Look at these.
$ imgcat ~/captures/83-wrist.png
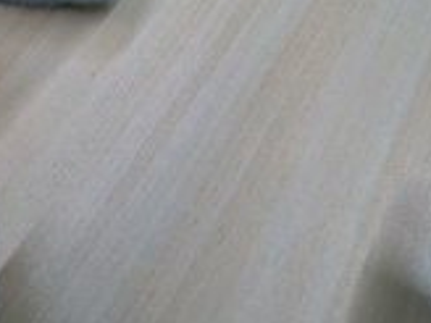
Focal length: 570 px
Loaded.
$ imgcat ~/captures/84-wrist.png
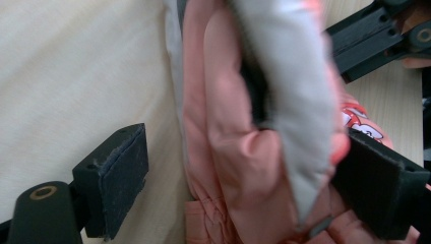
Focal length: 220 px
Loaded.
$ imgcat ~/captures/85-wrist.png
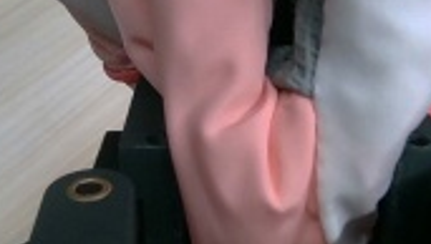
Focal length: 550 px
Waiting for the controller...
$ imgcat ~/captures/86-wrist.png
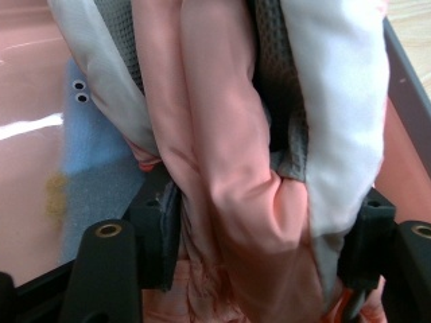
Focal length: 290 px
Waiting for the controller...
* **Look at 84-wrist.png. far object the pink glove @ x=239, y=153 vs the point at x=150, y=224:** point at x=150, y=224
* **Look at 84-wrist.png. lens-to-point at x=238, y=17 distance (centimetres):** 6.8
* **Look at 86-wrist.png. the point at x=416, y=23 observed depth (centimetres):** 28.9
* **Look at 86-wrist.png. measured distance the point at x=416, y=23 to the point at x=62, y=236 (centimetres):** 36.0
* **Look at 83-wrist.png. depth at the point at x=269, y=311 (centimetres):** 10.3
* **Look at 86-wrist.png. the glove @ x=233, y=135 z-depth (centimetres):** 7.0
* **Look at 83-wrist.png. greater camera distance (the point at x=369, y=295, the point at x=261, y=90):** point at x=261, y=90
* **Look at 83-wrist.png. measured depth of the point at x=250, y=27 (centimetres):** 13.6
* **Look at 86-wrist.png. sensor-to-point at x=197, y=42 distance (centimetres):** 6.8
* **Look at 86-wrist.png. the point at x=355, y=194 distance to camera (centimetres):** 6.9
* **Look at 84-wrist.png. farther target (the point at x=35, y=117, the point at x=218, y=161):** point at x=35, y=117
